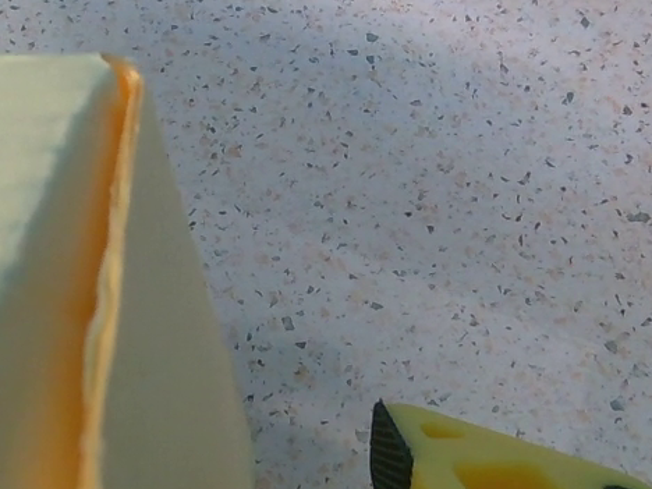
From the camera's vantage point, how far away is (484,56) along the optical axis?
196 mm

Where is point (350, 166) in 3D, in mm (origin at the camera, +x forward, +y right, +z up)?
(184, 8, 26)

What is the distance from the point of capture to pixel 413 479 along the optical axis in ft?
0.226

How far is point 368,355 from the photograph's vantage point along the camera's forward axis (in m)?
0.171

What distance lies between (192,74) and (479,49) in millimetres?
103

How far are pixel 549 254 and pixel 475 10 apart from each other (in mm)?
92

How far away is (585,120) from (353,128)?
8.1 centimetres

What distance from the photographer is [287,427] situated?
0.165 metres

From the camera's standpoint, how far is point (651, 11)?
204 mm

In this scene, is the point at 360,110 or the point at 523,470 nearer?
the point at 523,470

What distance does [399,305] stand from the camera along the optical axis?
175 millimetres

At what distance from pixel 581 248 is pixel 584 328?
2.6 cm

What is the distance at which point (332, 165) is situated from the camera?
18.4 cm

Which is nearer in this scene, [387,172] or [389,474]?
[389,474]

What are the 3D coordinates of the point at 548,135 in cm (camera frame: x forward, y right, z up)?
(19.1, 7.6, 3.7)

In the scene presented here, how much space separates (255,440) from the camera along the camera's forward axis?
0.163m

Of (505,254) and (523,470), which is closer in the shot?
(523,470)

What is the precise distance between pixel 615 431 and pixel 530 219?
6.9 centimetres

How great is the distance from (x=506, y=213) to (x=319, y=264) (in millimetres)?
64

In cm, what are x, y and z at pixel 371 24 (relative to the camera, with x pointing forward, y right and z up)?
(19.7, 1.6, 8.0)

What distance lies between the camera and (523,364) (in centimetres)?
17.3
